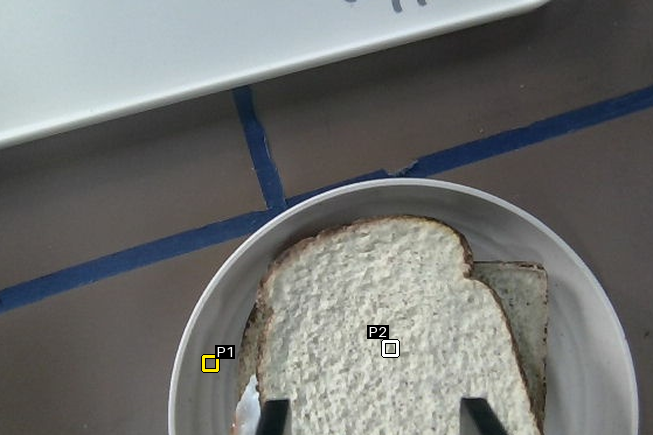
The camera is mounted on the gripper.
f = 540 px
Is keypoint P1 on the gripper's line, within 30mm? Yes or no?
no
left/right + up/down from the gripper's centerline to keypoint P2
Roughly 10mm to the right and 6mm up.
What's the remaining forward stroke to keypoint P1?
Still 74mm.
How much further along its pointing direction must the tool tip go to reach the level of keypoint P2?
It's 54mm.
